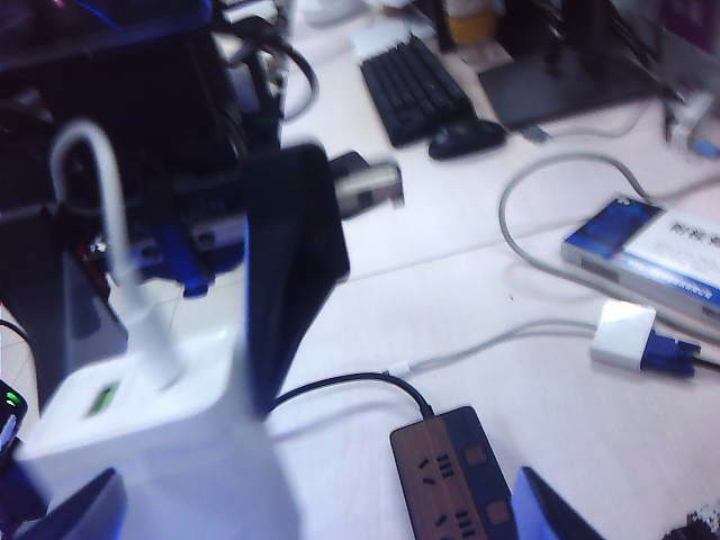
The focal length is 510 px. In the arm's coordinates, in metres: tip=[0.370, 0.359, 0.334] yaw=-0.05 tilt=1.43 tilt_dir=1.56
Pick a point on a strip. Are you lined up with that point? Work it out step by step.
Strip: at (456, 477)
Going straight down, the gripper lands: below the picture
Error right in the picture ≈ 0.007 m
Error up in the picture ≈ 0.136 m
Picture right, in the arm's axes = (cos(yaw), sin(yaw)) = (cos(-0.05), sin(-0.05)) = (0.999, -0.050)
Picture up, in the arm's axes = (-sin(yaw), cos(yaw)) = (0.050, 0.999)
Move = error right × picture right + error up × picture up = 0.007 × (0.999, -0.050) + 0.136 × (0.050, 0.999) = (0.014, 0.136) m
New position = tip + move = (0.370, 0.359) + (0.014, 0.136) = (0.384, 0.495) m
Length of the move = √(0.014² + 0.136²) = 0.137 m
Lined up (within 0.02 m)? 0.137 ≥ 0.02, so no
